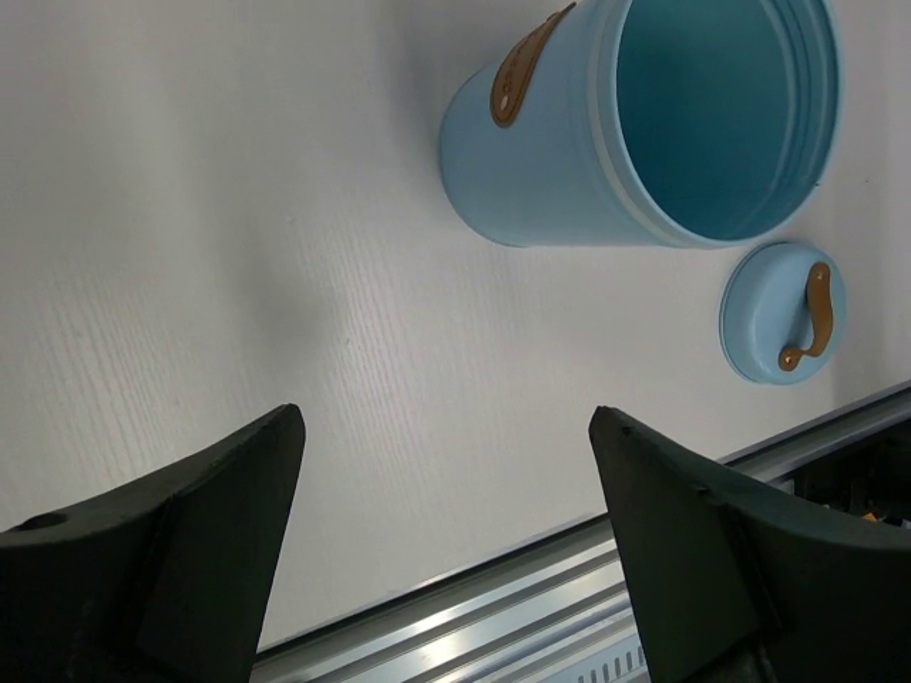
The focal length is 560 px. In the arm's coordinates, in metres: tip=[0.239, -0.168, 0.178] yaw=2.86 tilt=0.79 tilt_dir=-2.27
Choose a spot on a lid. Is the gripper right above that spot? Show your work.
Lid: at (783, 305)
Where the gripper would land: (336, 336)
Offset right in the image ≈ 0.315 m
Offset up in the image ≈ 0.013 m
Image right, in the arm's axes = (cos(yaw), sin(yaw)) = (cos(2.86), sin(2.86)) = (-0.961, 0.278)
Image up, in the arm's axes = (-sin(yaw), cos(yaw)) = (-0.278, -0.961)
Move = offset right × image right + offset up × image up = 0.315 × (-0.961, 0.278) + 0.013 × (-0.278, -0.961) = (-0.306, 0.075) m
Goal = tip + move = (0.239, -0.168) + (-0.306, 0.075) = (-0.067, -0.093) m
Distance to move = √((-0.306)² + 0.075²) = 0.315 m
Lined up (within 0.02 m)? 0.315 ≥ 0.02, so no
